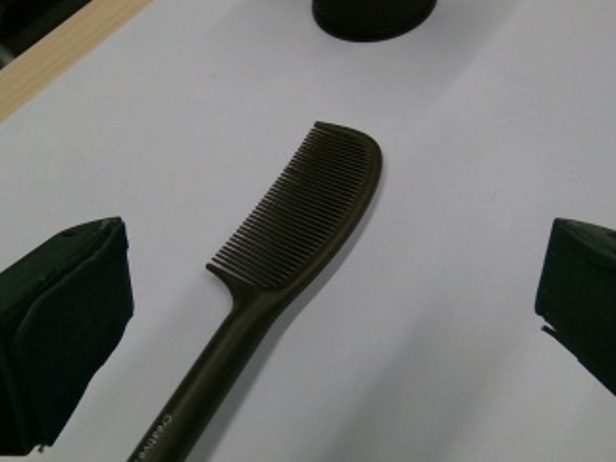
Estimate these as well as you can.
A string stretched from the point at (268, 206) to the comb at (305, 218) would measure 0.9 inches.
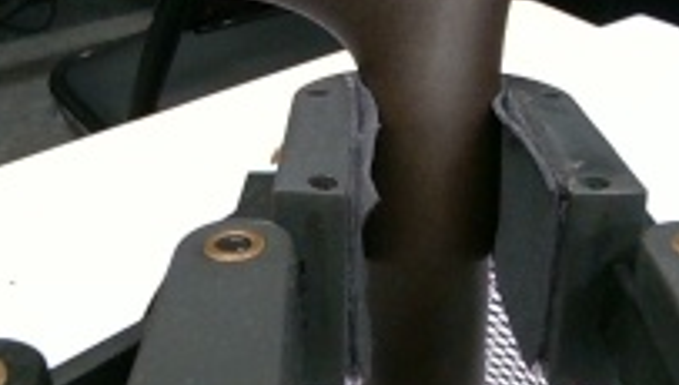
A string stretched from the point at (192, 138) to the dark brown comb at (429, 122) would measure 11.0 inches.
